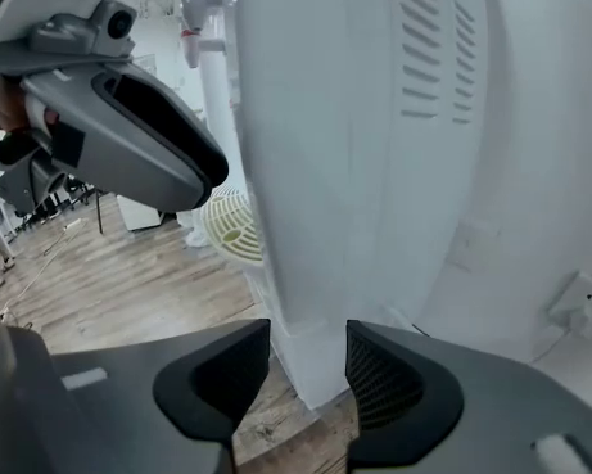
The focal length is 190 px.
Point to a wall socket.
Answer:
(581, 293)

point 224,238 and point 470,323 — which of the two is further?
point 470,323

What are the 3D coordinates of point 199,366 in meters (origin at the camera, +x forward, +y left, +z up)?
(0.056, 0.033, -0.044)

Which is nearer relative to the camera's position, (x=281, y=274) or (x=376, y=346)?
(x=376, y=346)

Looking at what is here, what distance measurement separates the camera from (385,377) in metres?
0.06

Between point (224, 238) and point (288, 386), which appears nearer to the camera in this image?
point (224, 238)

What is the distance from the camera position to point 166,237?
1.08 m

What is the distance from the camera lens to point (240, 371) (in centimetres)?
7.6

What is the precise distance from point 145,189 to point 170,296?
0.80 meters

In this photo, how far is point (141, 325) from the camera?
57.2 cm

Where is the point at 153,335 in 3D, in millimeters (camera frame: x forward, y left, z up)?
(541, 482, -337)

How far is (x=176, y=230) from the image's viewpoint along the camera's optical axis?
1.13 metres

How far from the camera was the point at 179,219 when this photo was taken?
1.16 m

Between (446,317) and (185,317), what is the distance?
749mm

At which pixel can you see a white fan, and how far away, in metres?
[234, 221], 0.205 metres

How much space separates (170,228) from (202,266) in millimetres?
574

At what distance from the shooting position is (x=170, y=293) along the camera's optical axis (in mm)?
703

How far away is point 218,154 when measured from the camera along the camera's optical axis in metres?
0.11

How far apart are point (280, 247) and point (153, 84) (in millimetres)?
120
